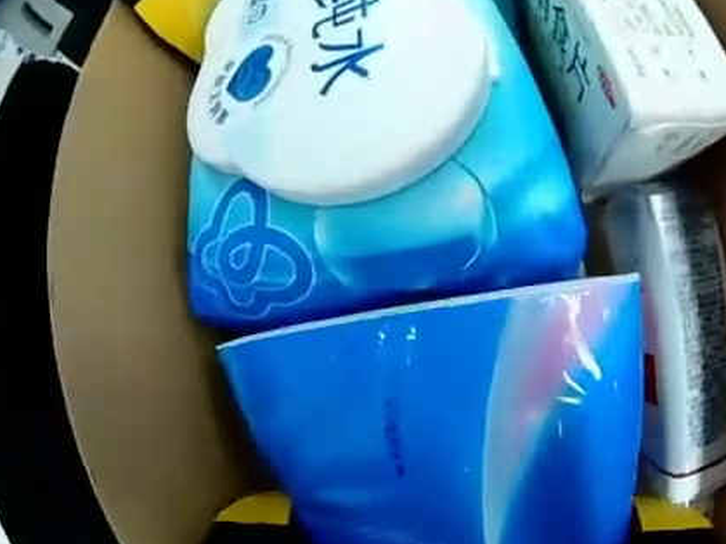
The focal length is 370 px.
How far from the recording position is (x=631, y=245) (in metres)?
0.071

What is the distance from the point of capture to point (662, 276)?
0.065 m

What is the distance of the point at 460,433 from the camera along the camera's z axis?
5.8 centimetres

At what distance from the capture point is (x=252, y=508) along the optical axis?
0.083 metres

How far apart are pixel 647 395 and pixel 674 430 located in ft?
0.042

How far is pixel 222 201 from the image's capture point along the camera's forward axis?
85 mm

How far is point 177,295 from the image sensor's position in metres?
0.093

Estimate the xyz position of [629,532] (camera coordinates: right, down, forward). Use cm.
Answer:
(6.1, 6.1, 5.2)

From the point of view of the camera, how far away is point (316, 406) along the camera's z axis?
0.070m

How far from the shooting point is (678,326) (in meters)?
0.062

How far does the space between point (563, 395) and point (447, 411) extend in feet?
0.069

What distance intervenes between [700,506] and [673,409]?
4.0 cm

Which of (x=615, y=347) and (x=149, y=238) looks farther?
(x=149, y=238)

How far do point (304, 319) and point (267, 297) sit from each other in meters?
0.010

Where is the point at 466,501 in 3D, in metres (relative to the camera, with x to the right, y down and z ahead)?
(0.018, 0.043, 0.056)

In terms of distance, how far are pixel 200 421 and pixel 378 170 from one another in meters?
0.079

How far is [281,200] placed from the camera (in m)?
0.076

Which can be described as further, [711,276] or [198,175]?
[198,175]

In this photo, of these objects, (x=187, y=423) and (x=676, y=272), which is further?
(x=187, y=423)

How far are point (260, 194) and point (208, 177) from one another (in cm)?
2.1

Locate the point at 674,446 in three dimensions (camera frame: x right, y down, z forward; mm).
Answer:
(78, 42, 59)
